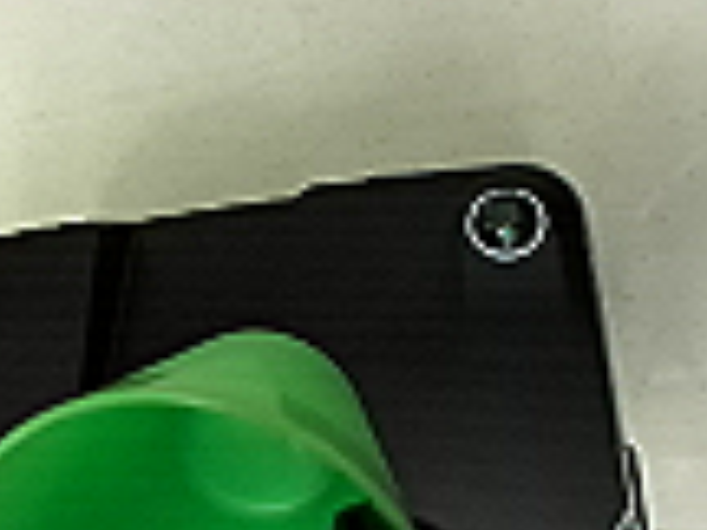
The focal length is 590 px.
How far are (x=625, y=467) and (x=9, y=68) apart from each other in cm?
109.9

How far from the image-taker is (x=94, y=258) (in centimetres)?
54.6

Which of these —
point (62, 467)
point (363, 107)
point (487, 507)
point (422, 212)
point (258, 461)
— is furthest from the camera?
point (363, 107)

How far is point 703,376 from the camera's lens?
655 millimetres

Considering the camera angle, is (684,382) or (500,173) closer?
(500,173)

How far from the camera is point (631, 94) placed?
0.741m

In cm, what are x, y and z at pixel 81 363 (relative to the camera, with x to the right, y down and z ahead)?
(-24.7, 9.0, 51.6)

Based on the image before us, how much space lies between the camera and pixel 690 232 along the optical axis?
688 millimetres

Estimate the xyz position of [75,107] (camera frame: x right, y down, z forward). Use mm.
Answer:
(-461, -261, 944)

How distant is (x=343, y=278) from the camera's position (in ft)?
1.526

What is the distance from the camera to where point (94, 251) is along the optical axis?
0.548 metres

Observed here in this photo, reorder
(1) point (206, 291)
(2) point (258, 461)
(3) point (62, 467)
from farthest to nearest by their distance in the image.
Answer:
(1) point (206, 291)
(2) point (258, 461)
(3) point (62, 467)

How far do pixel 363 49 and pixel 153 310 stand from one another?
0.495 meters

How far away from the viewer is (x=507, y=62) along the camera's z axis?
2.582ft

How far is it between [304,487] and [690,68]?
750 millimetres

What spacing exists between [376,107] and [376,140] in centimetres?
4.8

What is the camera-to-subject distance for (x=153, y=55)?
3.035 feet

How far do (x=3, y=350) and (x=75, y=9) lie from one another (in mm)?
700

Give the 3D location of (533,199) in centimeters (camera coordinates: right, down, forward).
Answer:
(12.7, -4.7, 44.1)

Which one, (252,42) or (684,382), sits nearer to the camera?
(684,382)

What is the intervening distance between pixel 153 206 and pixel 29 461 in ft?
2.548

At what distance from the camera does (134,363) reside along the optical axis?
0.540m

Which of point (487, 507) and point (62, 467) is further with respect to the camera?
point (487, 507)
